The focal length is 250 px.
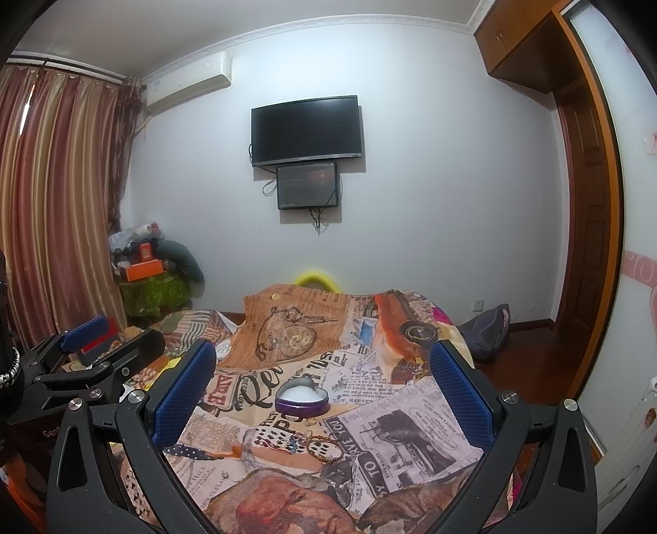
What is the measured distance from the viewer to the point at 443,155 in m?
1.404

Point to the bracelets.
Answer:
(316, 448)

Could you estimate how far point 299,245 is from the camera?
1.694 meters

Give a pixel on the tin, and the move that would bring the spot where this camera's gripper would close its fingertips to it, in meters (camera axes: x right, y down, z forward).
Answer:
(302, 401), offset (-0.035, 0.208, 0.303)

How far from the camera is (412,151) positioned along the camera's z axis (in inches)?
56.47

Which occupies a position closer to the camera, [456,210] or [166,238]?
[456,210]

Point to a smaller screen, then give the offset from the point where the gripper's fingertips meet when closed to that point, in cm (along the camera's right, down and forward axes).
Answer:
[307, 186], offset (-8.1, -56.3, 139.1)

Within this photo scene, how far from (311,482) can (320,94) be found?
1888 mm

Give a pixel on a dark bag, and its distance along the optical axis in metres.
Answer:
[489,333], 1.315 metres

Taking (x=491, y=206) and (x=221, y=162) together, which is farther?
(x=221, y=162)

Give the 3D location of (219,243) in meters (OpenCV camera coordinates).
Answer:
(-0.750, -0.202, 1.774)

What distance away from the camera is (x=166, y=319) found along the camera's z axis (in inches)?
47.78

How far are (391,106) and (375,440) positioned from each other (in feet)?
5.760

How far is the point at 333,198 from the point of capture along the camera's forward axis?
1.520m

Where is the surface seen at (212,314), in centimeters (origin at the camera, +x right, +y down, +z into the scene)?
(-55.7, 22.2, 122.0)

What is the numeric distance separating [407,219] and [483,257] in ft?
2.062

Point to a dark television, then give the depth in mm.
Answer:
[307, 130], 1439 mm

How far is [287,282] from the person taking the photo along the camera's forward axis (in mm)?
1772

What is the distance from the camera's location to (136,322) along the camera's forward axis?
5.028 feet

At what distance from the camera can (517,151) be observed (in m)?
1.273

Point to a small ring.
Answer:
(311, 421)

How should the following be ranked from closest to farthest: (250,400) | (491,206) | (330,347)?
(250,400), (330,347), (491,206)

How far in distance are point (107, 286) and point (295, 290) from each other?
1.544 metres
